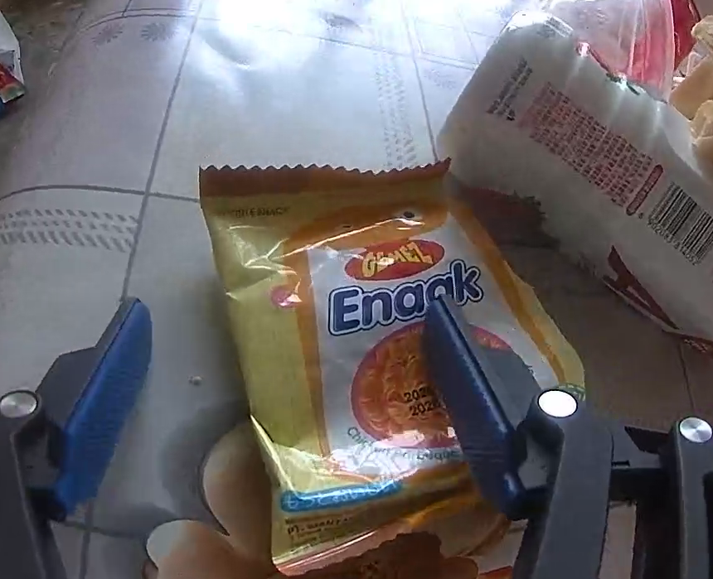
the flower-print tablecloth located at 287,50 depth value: 19.1 cm.
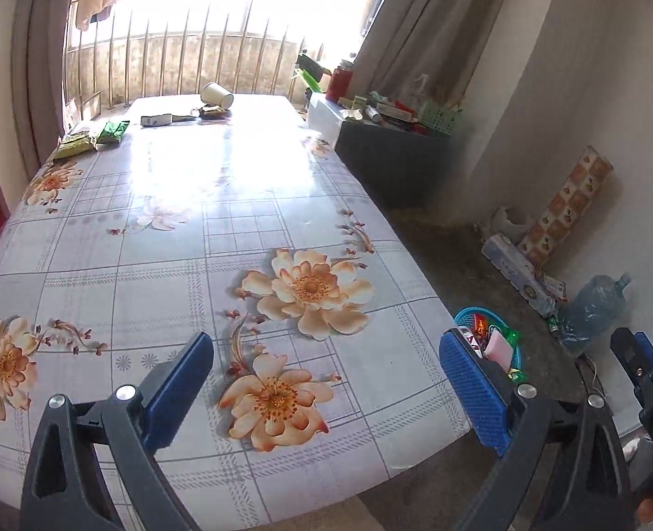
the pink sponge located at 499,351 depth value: 59.1 cm.
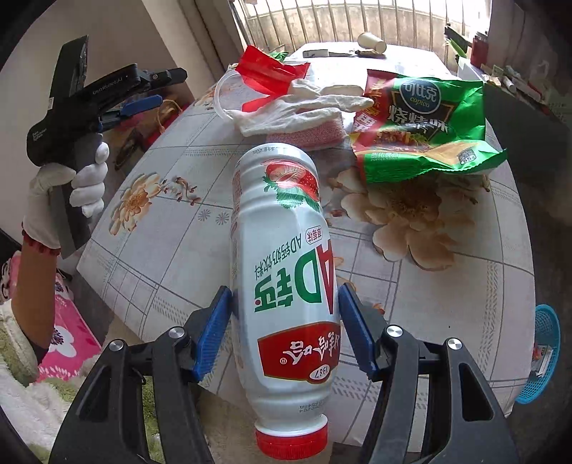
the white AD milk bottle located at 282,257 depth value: 10.2 cm.
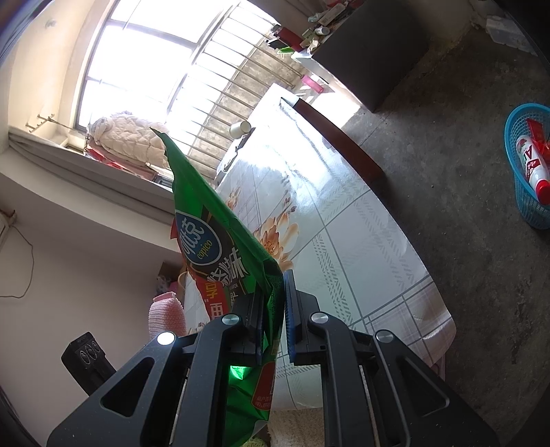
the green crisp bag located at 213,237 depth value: 9.3 cm.
